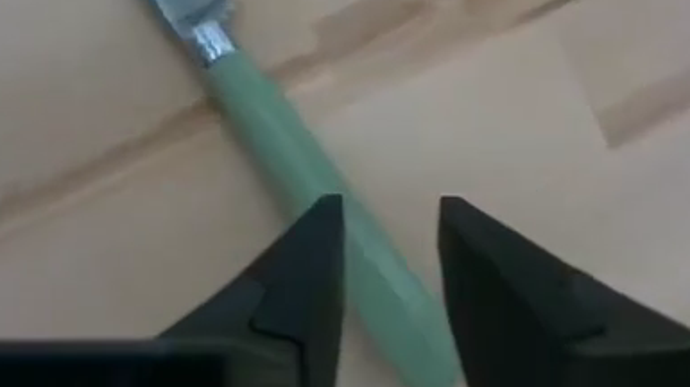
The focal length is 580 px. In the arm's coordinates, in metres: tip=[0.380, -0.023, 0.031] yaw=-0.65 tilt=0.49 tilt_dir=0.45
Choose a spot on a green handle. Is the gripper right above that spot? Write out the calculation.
Green handle: pixel (400, 310)
Where the gripper would land: (344, 207)
Error right in the picture ≈ 0.013 m
Error up in the picture ≈ -0.025 m
Picture right, in the arm's axes = (cos(yaw), sin(yaw)) = (cos(-0.65), sin(-0.65)) = (0.796, -0.605)
Picture up, in the arm's axes = (-sin(yaw), cos(yaw)) = (0.605, 0.796)
Move = error right × picture right + error up × picture up = 0.013 × (0.796, -0.605) + (-0.025) × (0.605, 0.796) = (-0.005, -0.028) m
Target = tip + move = (0.380, -0.023) + (-0.005, -0.028) = (0.375, -0.051) m
Length of the move = √((-0.005)² + (-0.028)²) = 0.028 m
Lined up (within 0.02 m)? 0.028 ≥ 0.02, so no
